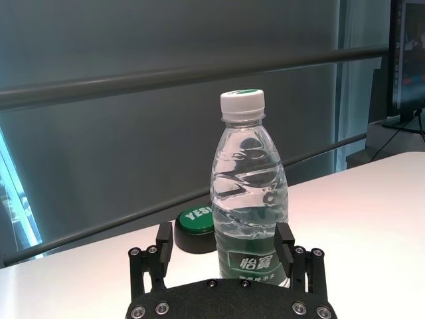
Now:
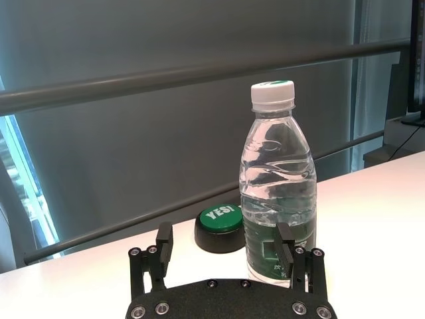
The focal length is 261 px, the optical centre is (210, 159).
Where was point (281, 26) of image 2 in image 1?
[268, 30]
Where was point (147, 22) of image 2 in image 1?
[134, 23]
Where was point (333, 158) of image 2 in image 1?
[317, 159]
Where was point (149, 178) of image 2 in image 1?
[135, 178]
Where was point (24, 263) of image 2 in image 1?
[3, 265]
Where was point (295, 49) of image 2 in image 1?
[281, 52]
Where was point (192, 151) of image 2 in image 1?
[179, 151]
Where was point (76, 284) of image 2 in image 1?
[56, 286]
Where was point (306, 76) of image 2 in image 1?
[292, 78]
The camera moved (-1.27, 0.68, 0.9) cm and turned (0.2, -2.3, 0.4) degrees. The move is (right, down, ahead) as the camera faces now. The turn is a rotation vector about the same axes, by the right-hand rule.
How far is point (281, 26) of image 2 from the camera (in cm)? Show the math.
Match in image 1: (268, 30)
Lens distortion: small
Corrected for the turn = (268, 30) rotated by (-0.2, 2.3, -0.4) degrees = (278, 29)
Disparity in x = 278 - 281 = -3 px, too small to triangulate
Depth ≈ 97.8 cm
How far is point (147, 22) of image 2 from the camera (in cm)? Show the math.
Match in image 1: (134, 23)
Lens distortion: small
Corrected for the turn = (134, 23) rotated by (-0.2, 2.3, -0.4) degrees = (144, 26)
Disparity in y = 26 - 22 = 4 px, too small to triangulate
Depth ≈ 77.8 cm
